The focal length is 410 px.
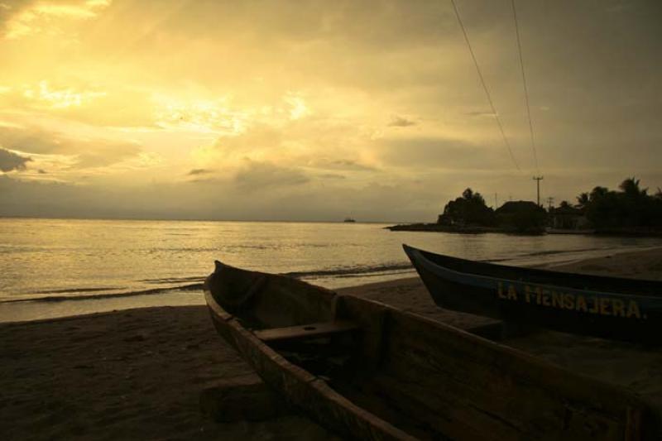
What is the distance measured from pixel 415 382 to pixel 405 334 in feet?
1.21

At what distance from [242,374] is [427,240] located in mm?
54278

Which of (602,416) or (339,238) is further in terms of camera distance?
(339,238)

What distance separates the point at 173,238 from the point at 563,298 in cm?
4979

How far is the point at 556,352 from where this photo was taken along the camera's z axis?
499 cm

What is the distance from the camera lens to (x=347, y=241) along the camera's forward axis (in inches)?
1996

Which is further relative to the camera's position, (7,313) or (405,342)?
(7,313)

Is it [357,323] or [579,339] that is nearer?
[357,323]

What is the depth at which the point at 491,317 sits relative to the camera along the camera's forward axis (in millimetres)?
5449

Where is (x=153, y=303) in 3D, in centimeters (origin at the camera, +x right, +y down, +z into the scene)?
(-479, 223, 1117)

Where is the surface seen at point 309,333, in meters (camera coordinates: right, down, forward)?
(-0.18, 0.97, 3.56)

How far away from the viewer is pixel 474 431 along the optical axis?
8.46 ft

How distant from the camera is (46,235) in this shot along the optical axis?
48.7 m

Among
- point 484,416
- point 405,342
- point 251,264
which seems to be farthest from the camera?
point 251,264

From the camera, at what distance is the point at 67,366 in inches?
193

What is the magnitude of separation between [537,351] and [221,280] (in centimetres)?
460

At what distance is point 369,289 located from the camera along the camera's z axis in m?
12.4

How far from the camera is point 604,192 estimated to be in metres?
78.2

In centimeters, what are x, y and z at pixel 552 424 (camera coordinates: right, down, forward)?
(118, 109, 221)

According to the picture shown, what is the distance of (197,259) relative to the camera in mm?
25547

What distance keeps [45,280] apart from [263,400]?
15329 millimetres

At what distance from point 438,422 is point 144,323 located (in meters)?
6.18

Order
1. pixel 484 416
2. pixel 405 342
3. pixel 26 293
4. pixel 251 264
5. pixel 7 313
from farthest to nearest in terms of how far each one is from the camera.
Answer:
pixel 251 264 → pixel 26 293 → pixel 7 313 → pixel 405 342 → pixel 484 416
